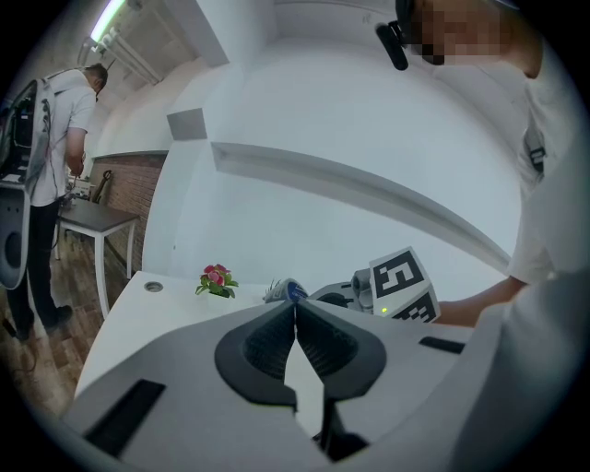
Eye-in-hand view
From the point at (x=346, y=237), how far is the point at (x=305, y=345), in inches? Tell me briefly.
Roughly 31.1 in.

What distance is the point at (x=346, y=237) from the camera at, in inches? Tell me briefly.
About 32.2 in.

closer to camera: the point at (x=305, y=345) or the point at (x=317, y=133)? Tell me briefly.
I'd say the point at (x=305, y=345).

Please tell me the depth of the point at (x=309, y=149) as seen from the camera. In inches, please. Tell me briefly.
26.8 in or so.

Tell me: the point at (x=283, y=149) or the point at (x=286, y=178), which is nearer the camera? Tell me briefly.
The point at (x=283, y=149) is nearer the lens.

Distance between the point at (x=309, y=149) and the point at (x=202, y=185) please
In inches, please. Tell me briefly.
About 28.9 in, straight-line.

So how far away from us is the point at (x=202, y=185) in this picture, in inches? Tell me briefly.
Roughly 32.3 in from the viewpoint.

